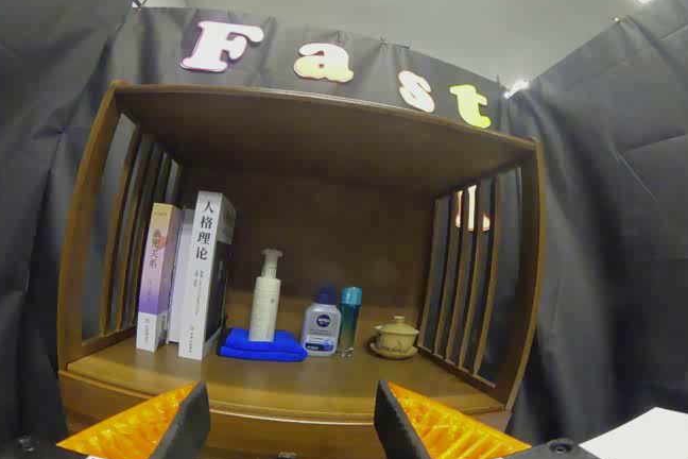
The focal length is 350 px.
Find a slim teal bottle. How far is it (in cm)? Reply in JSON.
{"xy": [353, 290], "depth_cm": 58.9}
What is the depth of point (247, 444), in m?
0.305
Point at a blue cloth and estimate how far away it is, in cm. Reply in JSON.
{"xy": [281, 349], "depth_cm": 51.1}
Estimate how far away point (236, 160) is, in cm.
62.2
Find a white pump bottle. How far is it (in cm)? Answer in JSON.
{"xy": [268, 285], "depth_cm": 57.0}
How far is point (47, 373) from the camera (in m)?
0.714
